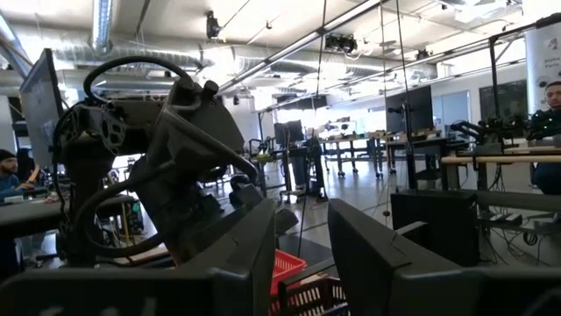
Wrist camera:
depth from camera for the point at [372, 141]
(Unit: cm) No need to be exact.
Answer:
478 cm.
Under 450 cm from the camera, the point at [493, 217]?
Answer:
Yes.
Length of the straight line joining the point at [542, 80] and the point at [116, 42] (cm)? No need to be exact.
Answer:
502 cm.
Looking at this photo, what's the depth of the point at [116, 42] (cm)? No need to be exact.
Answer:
368 cm.
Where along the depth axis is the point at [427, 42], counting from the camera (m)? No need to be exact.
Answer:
4.87 m.
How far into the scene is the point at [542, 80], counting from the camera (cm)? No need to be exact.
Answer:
298 cm.
